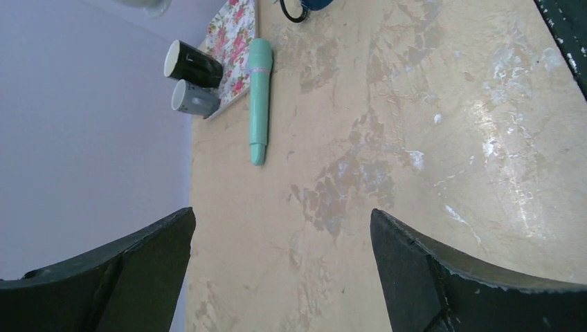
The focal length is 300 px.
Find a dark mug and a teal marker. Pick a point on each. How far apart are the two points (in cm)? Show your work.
Dark mug: at (190, 66), depth ~ 63.4 cm
Teal marker: at (259, 51), depth ~ 53.4 cm
Gap across the image ~ 16.2 cm
Depth gap = 63.4 - 53.4 = 10.0 cm
Total distance = sqrt(gap across the image**2 + depth gap**2) = sqrt(16.2**2 + 10.0**2) = 19.0 cm
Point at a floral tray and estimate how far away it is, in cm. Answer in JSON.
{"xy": [231, 34], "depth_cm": 70.9}
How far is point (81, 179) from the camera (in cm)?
60.6
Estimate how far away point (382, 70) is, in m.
0.377
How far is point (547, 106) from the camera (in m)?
0.247
